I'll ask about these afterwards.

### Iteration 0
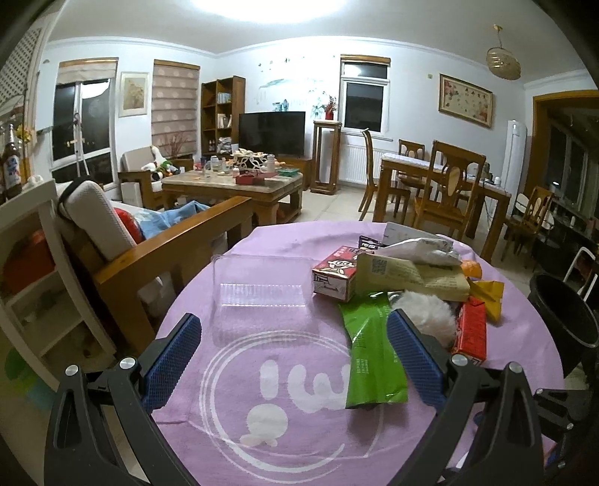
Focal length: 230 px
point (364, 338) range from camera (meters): 0.2
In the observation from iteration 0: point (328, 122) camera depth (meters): 3.0

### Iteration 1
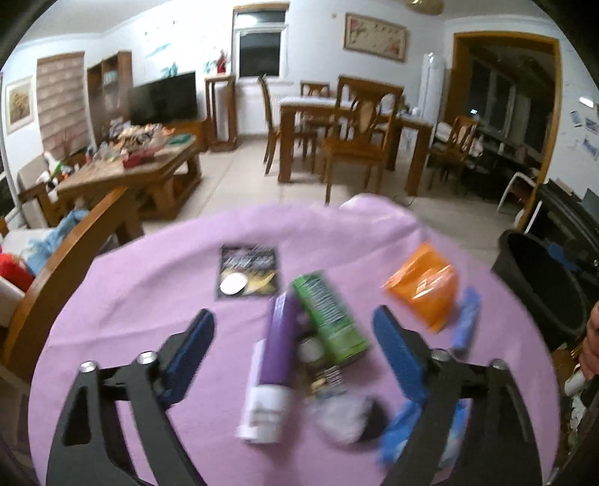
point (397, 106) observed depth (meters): 1.2

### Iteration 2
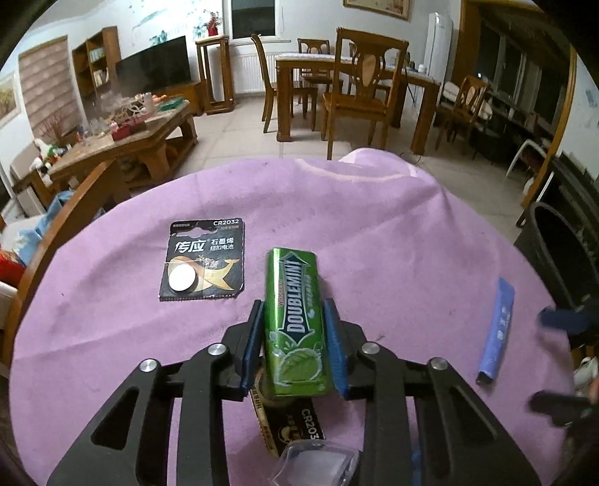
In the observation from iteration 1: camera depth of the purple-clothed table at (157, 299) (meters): 0.2
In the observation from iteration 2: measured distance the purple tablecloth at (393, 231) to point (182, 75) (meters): 3.4
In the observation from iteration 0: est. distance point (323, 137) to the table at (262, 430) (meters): 3.7
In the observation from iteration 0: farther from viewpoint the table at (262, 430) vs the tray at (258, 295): tray
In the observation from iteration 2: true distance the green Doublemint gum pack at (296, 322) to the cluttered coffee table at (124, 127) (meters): 1.8
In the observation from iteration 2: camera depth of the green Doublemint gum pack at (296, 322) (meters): 0.1
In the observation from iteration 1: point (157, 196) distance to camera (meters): 1.4
